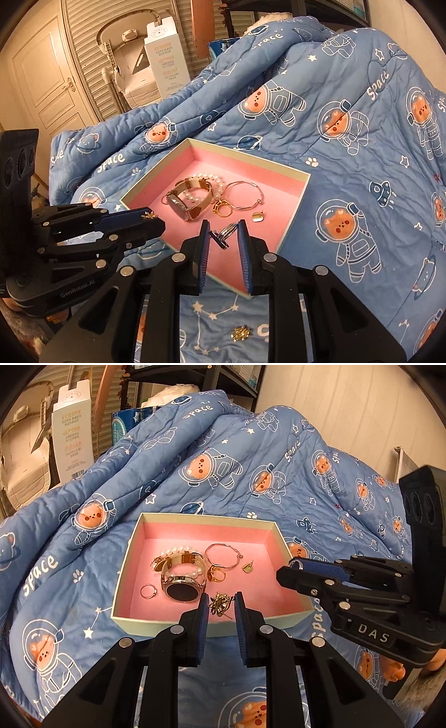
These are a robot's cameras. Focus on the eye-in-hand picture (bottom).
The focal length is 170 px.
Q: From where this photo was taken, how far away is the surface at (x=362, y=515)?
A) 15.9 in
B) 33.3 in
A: A
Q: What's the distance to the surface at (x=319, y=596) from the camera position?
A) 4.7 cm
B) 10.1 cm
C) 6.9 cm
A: B
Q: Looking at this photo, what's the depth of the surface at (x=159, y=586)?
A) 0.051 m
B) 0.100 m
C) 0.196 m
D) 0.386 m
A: C
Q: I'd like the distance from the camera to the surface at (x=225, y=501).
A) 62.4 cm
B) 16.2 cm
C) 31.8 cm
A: C
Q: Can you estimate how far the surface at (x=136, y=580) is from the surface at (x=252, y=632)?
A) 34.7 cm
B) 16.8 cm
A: B
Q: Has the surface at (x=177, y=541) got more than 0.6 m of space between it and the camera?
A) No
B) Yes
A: A
